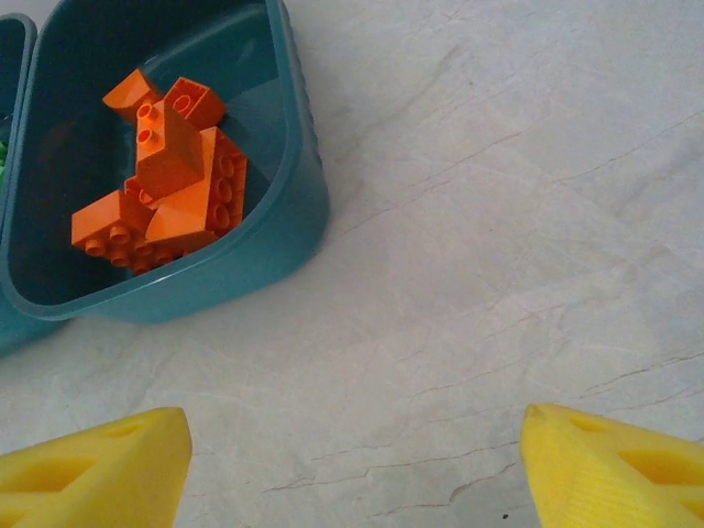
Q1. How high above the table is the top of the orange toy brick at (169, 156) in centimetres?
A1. 6.7 centimeters.

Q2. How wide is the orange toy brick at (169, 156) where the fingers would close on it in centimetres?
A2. 3.3 centimeters.

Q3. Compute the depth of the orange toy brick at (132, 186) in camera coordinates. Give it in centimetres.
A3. 25.4 centimeters.

